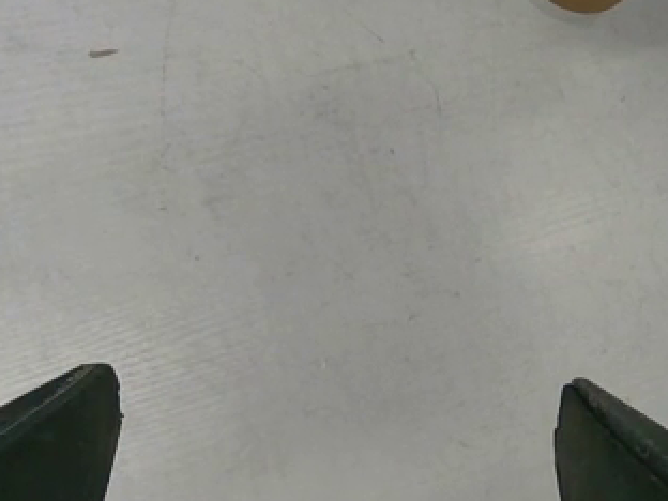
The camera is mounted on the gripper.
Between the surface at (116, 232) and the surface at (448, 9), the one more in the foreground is the surface at (116, 232).
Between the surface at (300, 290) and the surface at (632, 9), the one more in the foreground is the surface at (300, 290).
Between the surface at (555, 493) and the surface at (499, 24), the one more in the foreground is the surface at (555, 493).
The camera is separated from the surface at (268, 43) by 403 mm.
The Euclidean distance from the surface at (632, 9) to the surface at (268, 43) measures 202 mm.
